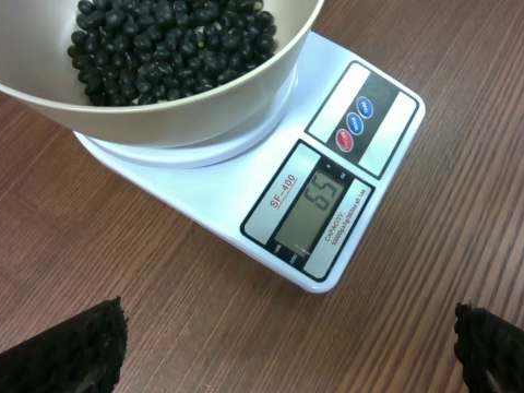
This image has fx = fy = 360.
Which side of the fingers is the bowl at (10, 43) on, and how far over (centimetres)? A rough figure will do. left 14 centimetres
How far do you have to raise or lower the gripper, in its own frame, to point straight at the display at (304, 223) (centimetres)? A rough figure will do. down 3 centimetres
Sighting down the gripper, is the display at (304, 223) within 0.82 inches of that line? no
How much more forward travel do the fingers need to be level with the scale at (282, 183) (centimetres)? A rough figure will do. about 12 centimetres
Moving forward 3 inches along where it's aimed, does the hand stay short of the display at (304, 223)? yes
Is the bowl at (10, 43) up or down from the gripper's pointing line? up
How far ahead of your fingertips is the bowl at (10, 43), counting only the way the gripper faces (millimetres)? about 116 millimetres
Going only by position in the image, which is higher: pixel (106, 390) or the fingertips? the fingertips
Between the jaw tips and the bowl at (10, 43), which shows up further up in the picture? the bowl at (10, 43)
